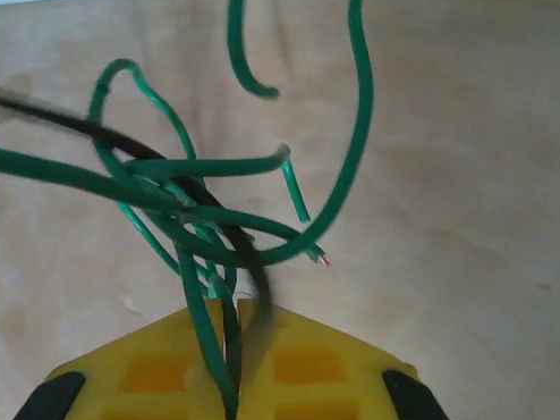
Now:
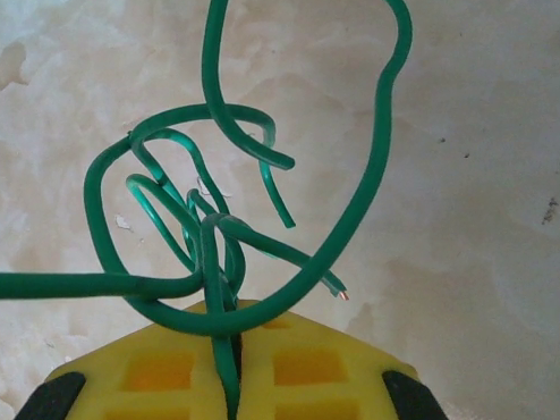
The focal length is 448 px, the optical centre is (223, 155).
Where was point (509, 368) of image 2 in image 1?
out of view
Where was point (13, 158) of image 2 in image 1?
[7, 202]
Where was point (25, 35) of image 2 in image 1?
[35, 68]
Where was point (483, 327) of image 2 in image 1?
out of view
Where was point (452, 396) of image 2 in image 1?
out of view
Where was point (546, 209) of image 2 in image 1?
out of view
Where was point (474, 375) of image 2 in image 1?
out of view
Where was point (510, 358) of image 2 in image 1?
out of view
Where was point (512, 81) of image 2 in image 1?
out of view
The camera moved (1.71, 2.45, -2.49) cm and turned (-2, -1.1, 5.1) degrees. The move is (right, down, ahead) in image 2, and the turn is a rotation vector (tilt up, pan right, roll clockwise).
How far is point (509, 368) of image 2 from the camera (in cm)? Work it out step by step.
Match in image 1: out of view, so can't triangulate
Depth by eye ≈ 12.5 cm
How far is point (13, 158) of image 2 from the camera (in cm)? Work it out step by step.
Match in image 1: (7, 202)
Lens distortion: small
Corrected for the turn = (7, 202) rotated by (2, 1.1, -5.1) degrees = (23, 204)
Shift in y = 204 - 158 = 46 px
Pixels from centre = 204 - 155 = 49 px
Depth = (focal length × move down - pixels from centre × move ahead) / shift = (448 × 2.45 - 49 × (-2.49)) / 46 = (1097.6 - (-122.01)) / 46 = 1219.61 / 46 = 26.5 cm
